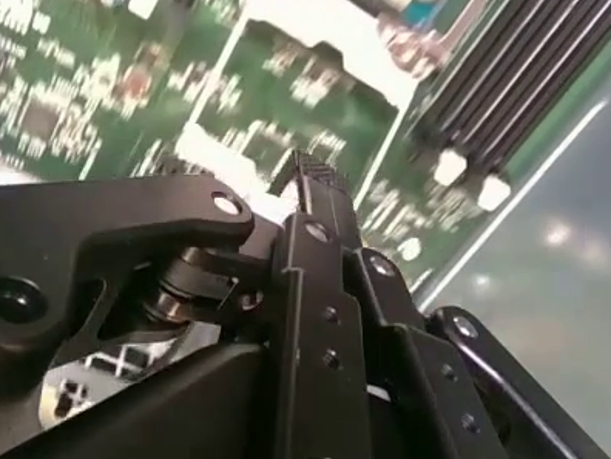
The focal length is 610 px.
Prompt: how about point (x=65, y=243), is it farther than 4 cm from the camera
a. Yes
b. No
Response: a.

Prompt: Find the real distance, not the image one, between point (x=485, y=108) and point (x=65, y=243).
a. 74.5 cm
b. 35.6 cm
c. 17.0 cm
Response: c.

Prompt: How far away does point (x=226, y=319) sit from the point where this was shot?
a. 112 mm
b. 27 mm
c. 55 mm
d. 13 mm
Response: a.

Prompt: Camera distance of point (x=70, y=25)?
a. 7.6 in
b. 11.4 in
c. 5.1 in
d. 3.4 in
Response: a.

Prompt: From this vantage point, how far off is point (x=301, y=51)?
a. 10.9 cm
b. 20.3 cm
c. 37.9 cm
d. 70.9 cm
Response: b.

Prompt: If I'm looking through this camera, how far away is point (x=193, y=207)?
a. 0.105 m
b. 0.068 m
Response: a.

